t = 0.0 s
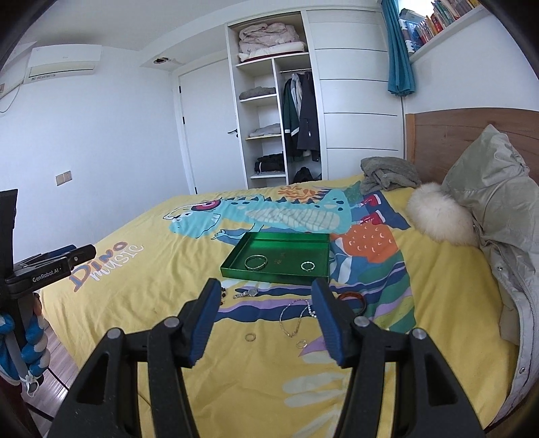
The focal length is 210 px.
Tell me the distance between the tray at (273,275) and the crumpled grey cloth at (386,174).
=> 707 mm
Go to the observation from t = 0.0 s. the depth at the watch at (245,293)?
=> 510 mm
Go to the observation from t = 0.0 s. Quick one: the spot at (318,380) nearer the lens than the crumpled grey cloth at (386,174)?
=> Yes
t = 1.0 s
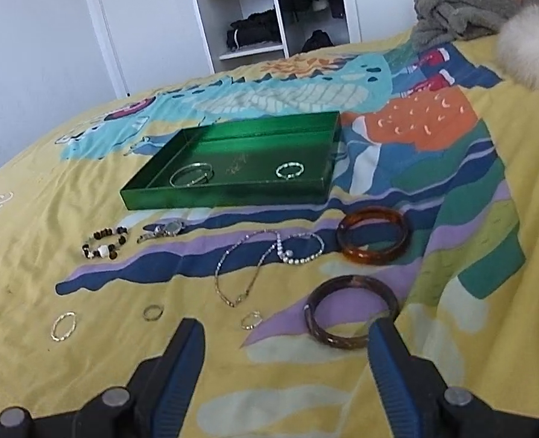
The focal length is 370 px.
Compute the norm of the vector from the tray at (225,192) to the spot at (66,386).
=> 297 mm
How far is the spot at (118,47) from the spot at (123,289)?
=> 2637 mm
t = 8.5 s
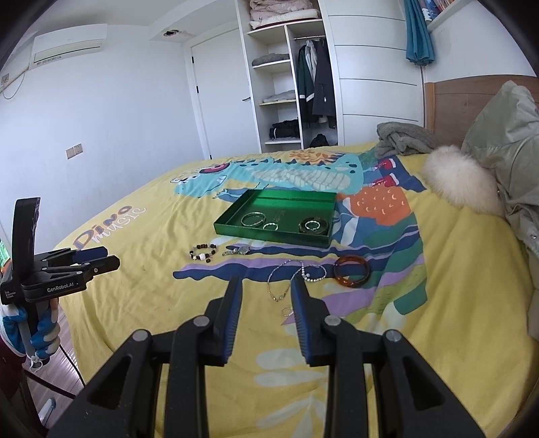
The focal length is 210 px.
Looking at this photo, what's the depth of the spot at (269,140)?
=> 1858 mm
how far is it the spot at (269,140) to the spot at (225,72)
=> 1198 mm
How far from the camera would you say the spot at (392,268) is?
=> 316 mm
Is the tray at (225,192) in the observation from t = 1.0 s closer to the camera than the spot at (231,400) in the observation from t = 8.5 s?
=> No
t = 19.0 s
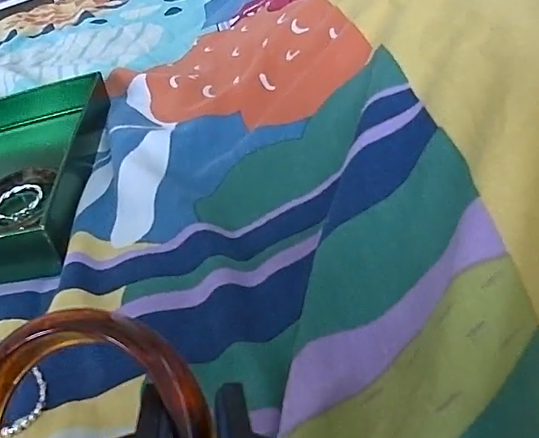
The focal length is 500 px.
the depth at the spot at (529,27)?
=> 199 mm
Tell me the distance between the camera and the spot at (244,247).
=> 239 mm
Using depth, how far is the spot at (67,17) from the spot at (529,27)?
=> 788 mm
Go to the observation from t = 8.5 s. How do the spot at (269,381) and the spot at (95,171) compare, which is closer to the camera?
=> The spot at (269,381)
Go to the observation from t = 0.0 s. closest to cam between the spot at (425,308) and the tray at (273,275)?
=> The spot at (425,308)
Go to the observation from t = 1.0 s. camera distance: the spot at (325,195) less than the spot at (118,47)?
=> Yes
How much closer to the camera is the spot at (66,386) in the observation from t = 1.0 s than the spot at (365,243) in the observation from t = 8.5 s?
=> 120 mm
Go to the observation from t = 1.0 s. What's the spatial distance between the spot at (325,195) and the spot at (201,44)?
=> 2223 mm
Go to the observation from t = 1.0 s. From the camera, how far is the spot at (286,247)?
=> 385 mm
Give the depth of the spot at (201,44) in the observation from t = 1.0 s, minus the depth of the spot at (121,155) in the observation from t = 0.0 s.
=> 583 mm
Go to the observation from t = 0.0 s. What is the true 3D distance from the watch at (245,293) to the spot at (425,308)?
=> 417 mm
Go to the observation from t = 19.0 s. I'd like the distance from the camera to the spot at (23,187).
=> 328 mm
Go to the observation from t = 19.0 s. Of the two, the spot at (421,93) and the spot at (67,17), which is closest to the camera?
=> The spot at (421,93)
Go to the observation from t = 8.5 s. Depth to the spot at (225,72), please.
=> 1964 mm
